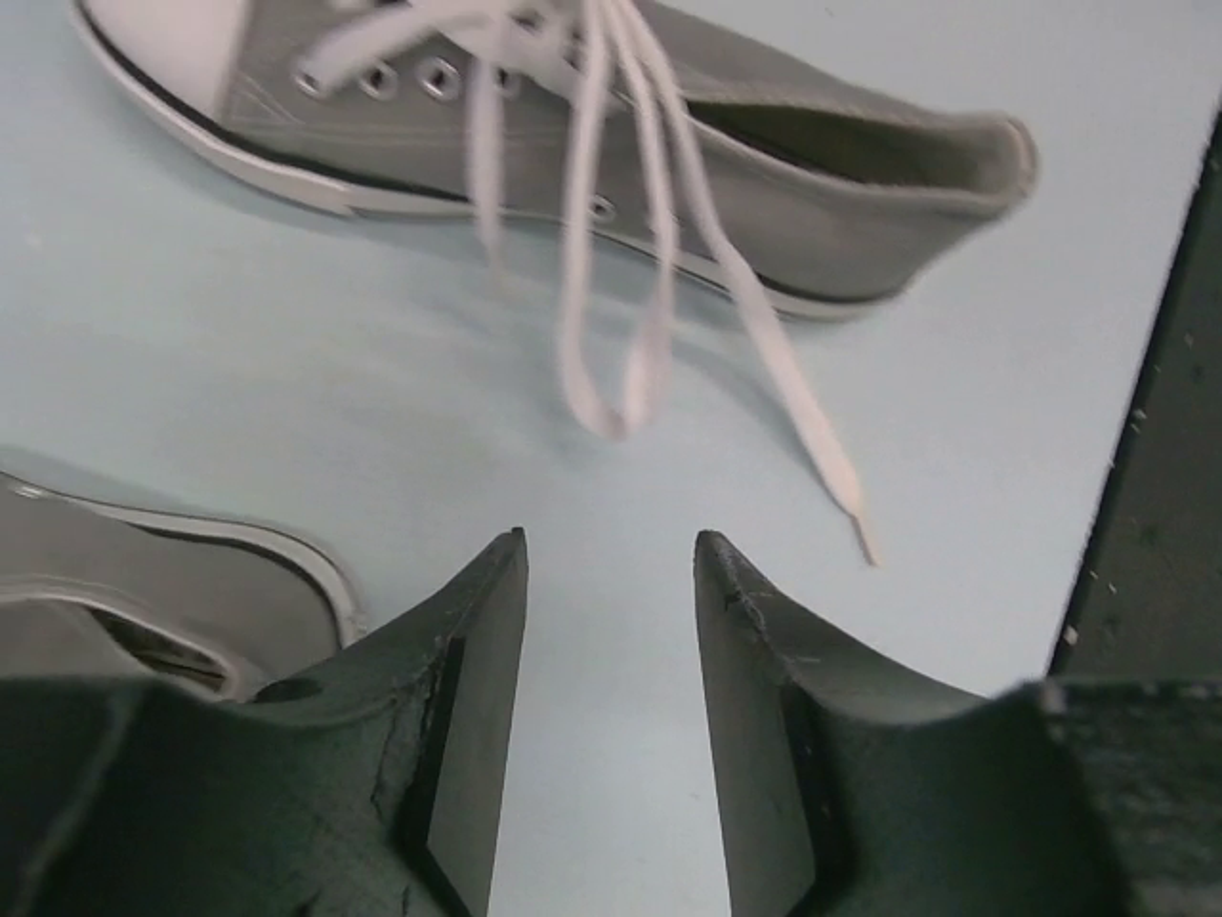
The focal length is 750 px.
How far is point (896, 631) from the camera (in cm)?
25.1
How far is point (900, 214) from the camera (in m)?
0.182
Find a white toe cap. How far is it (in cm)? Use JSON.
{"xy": [184, 42], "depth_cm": 19.1}
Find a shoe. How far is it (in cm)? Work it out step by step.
Position in the image: (493, 109)
Endpoints: (87, 38), (875, 299)
Size in pixels = √((875 - 87)² + (299 - 38)²) = 830 px
Physical size ≈ 22.5 cm
Distance from the camera = focal length · physical size / size in pixels = 750 · 22.5 / 830 = 20.3 cm
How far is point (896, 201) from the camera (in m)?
0.179
